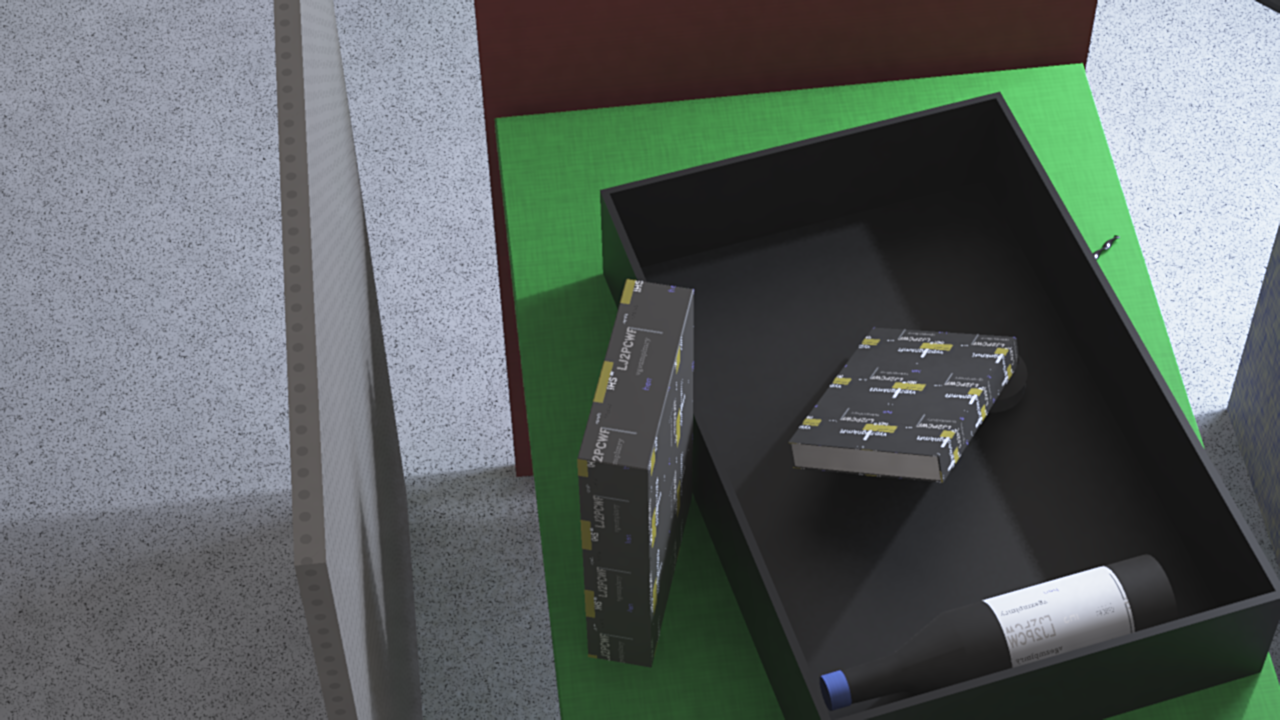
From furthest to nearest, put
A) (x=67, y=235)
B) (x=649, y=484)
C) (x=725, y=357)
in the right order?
(x=67, y=235)
(x=725, y=357)
(x=649, y=484)

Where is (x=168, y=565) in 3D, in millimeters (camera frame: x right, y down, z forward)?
(-562, 245, 2989)

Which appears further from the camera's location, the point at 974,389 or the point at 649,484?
the point at 974,389

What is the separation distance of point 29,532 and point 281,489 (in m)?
0.305

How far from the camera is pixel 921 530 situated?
2.221 m

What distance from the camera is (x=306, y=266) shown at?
1.713 m

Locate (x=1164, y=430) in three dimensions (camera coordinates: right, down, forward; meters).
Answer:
(0.457, 0.061, 2.185)

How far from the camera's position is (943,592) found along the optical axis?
2.181 meters

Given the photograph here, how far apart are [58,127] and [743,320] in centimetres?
141.9

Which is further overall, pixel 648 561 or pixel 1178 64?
pixel 1178 64

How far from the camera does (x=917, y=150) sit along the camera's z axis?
2.408m

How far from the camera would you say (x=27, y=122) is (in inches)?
135.51

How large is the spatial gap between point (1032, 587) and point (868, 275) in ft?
1.368

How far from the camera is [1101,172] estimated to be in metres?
2.486

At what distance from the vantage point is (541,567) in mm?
2981

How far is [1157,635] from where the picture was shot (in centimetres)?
201.7

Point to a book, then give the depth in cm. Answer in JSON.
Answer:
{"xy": [905, 404], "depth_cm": 220.0}

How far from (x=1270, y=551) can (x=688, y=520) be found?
1032 millimetres
